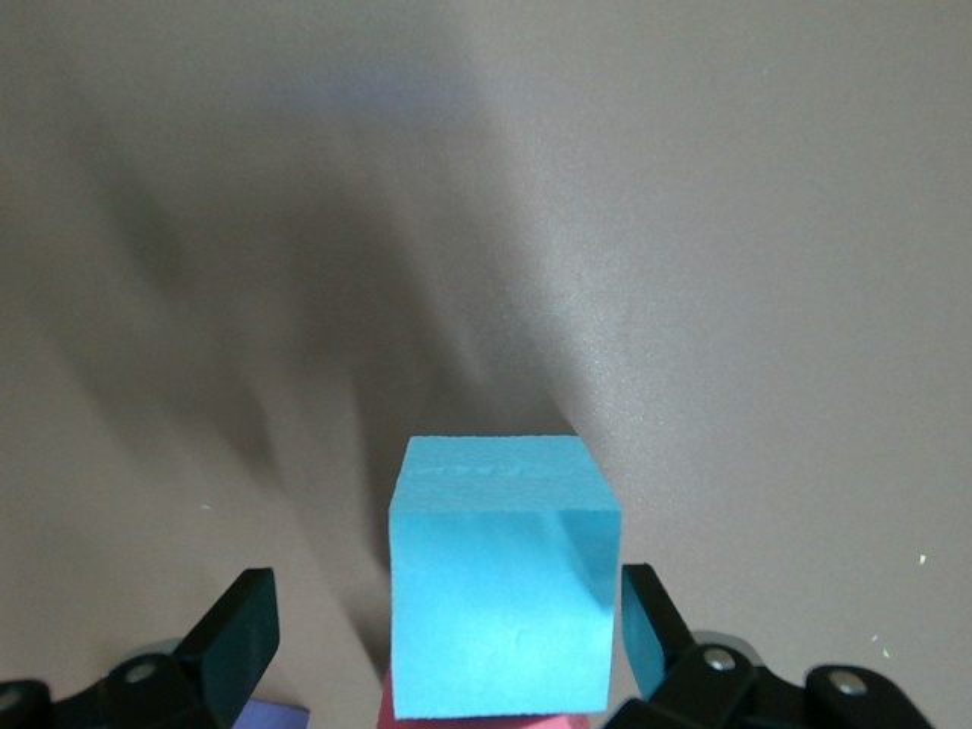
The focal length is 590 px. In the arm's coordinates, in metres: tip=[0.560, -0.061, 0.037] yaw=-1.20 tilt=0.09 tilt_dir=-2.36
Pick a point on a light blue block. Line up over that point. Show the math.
Light blue block: at (504, 524)
Spot straight below the gripper: (450, 580)
Error right in the picture: about 0.014 m
Error up in the picture: about 0.022 m
Picture right, in the arm's axes = (cos(yaw), sin(yaw)) = (cos(-1.20), sin(-1.20)) = (0.362, -0.932)
Picture up, in the arm's axes = (-sin(yaw), cos(yaw)) = (0.932, 0.362)
Move = error right * picture right + error up * picture up = 0.014 * (0.362, -0.932) + 0.022 * (0.932, 0.362) = (0.026, -0.005) m
Goal = tip + move = (0.560, -0.061) + (0.026, -0.005) = (0.586, -0.066) m
Length of the move = sqrt(0.026^2 + (-0.005)^2) = 0.026 m
Lined up to begin with (within 0.02 m)? 0.026 >= 0.02, so no
